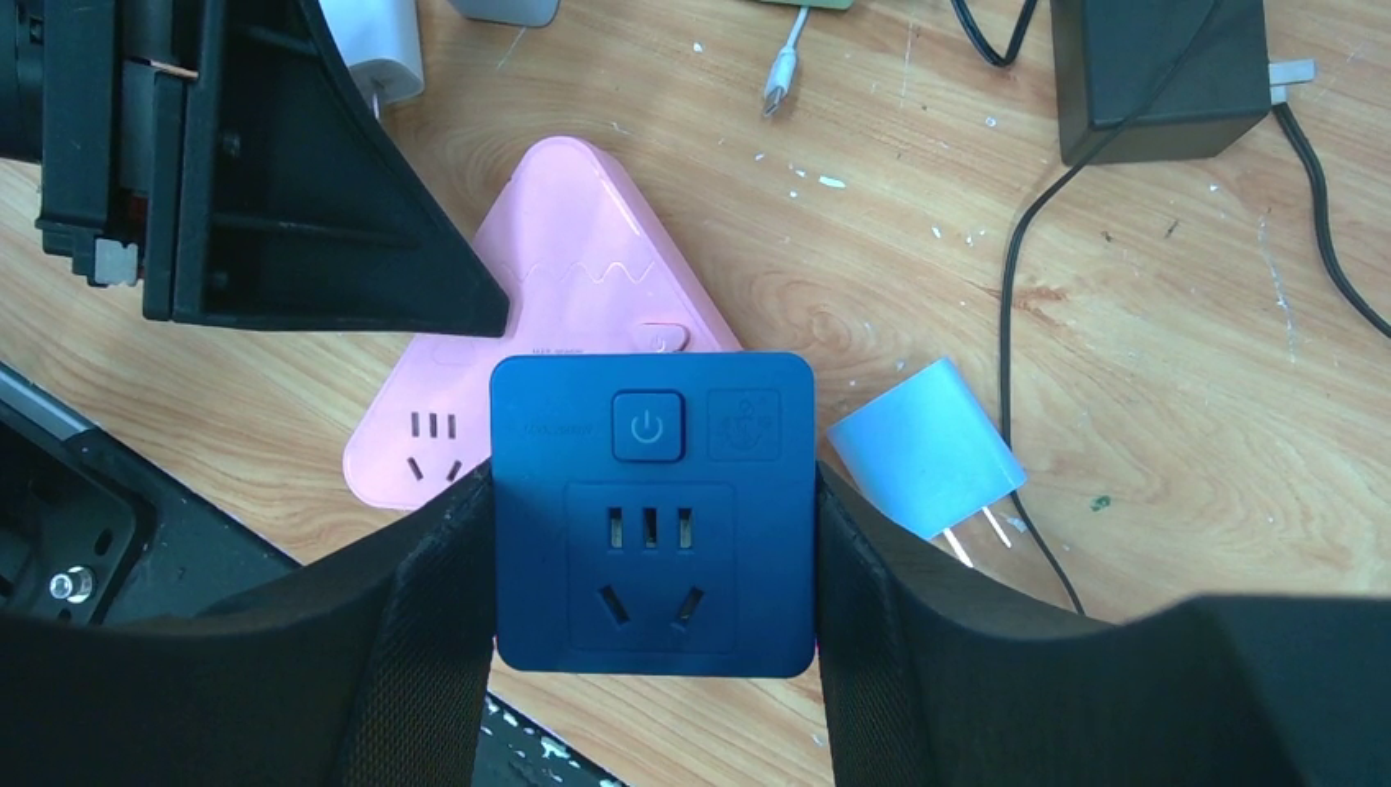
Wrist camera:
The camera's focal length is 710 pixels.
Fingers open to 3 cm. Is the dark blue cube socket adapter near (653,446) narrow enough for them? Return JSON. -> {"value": false}
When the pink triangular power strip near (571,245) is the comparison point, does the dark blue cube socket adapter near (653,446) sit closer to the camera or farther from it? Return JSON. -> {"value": "closer"}
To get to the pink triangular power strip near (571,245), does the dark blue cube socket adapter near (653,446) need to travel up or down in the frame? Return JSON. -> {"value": "up"}
